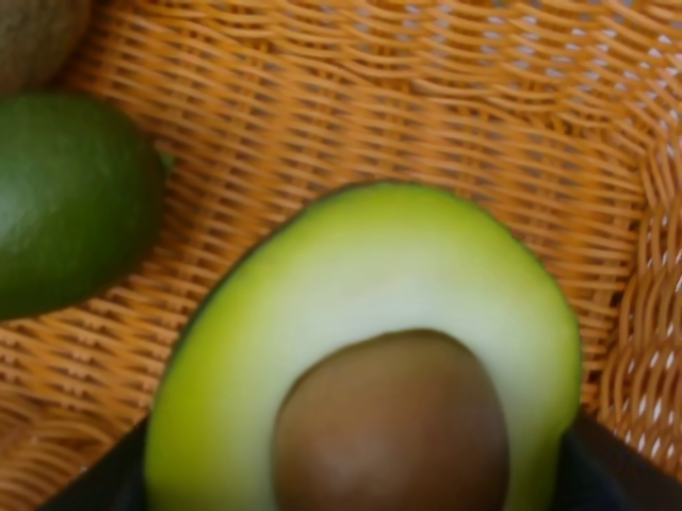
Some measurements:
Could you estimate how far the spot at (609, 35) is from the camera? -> The spot at (609, 35) has a depth from the camera of 17.9 centimeters.
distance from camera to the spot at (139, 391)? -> The distance from the camera to the spot at (139, 391) is 19.0 centimeters.
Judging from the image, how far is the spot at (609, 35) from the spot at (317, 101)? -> A straight line from the spot at (609, 35) to the spot at (317, 101) would be 8.4 centimeters long.
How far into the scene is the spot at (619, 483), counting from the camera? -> The distance from the camera to the spot at (619, 483) comes out to 9.9 centimeters.
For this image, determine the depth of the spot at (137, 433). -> The spot at (137, 433) appears at a camera distance of 11.4 centimeters.
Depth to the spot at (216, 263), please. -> From the lens, the spot at (216, 263) is about 19.4 centimeters away.
